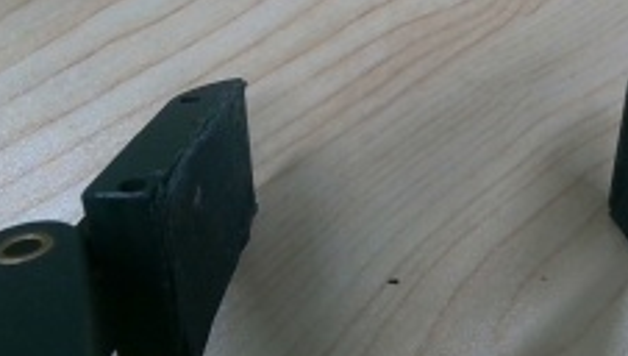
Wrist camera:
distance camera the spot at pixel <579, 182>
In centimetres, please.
roughly 10.3 centimetres
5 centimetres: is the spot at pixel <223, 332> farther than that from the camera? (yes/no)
yes
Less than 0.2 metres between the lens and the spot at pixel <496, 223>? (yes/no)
yes
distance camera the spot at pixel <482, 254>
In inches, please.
roughly 4.0 inches
